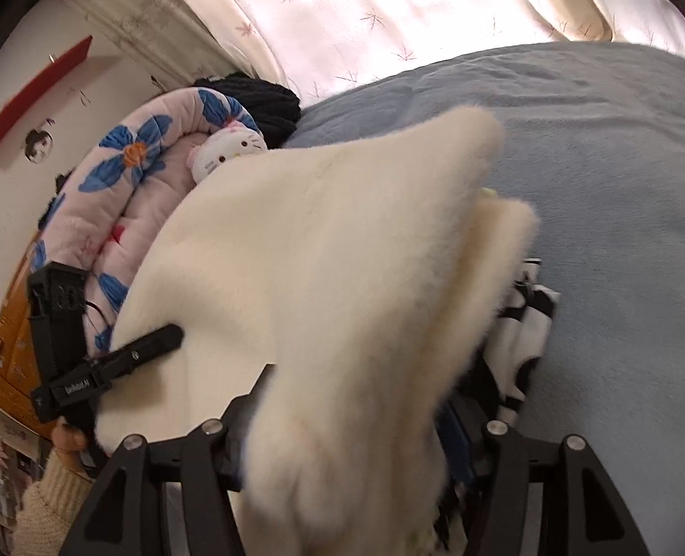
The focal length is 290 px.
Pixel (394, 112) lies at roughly 19.6 inches from the camera.
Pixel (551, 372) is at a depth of 5.8 inches.
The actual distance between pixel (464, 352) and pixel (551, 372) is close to 4.7 inches.
